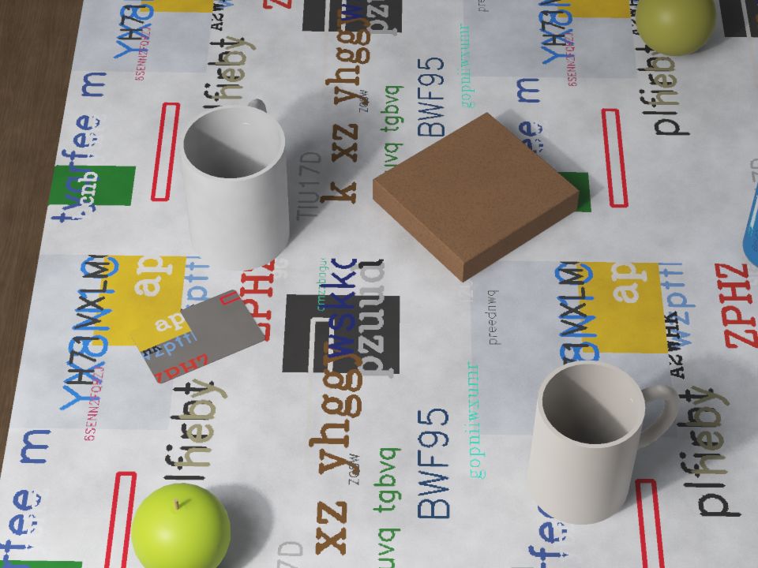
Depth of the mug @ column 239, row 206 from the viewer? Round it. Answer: 1.3 m
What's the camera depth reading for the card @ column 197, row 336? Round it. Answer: 1.3 m
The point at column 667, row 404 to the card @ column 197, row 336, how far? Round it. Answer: 0.3 m
